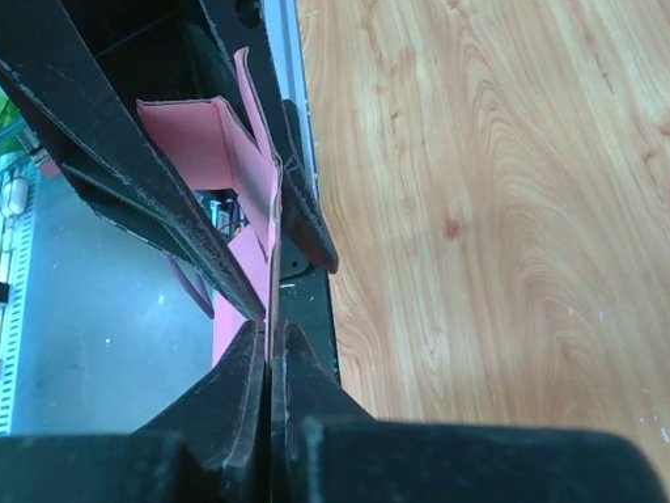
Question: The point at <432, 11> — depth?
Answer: 553 millimeters.

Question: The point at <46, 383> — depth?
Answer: 654 millimeters.

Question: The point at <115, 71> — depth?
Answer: 161 millimeters.

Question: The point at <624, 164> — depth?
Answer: 422 millimeters.

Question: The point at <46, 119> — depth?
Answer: 152 millimeters.

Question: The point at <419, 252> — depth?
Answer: 476 millimeters.

